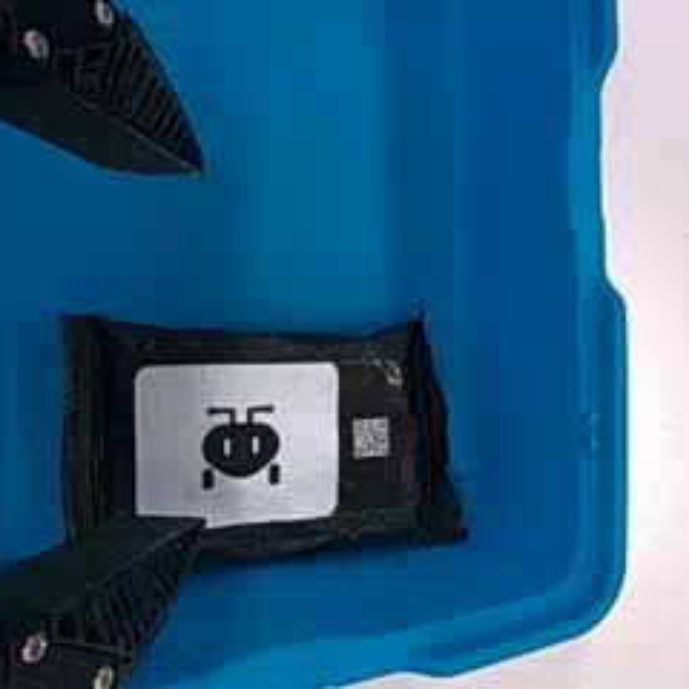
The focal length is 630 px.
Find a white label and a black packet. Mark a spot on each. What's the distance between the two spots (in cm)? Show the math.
White label: at (239, 420), depth ~ 21.9 cm
Black packet: at (274, 434), depth ~ 22.3 cm
Gap in the image plane ~ 1.2 cm
Depth gap = 22.3 - 21.9 = 0.4 cm
Total distance = sqrt(gap in the image plane**2 + depth gap**2) = sqrt(1.2**2 + 0.4**2) = 1.3 cm
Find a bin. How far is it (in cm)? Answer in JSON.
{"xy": [391, 202], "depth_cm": 26.1}
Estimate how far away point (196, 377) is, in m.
0.214
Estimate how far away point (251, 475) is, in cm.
22.2
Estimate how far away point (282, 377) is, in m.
0.221
